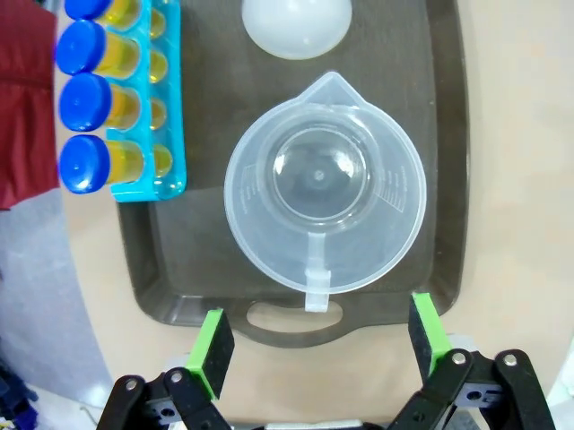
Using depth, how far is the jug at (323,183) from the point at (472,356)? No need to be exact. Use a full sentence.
The jug at (323,183) and the point at (472,356) sit about 181 mm from each other.
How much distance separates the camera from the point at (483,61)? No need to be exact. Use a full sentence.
In this image, the depth of the point at (483,61) is roughly 229 mm.
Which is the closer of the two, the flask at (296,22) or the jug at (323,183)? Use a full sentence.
The flask at (296,22) and the jug at (323,183) differ in depth, and the closer of them is the flask.
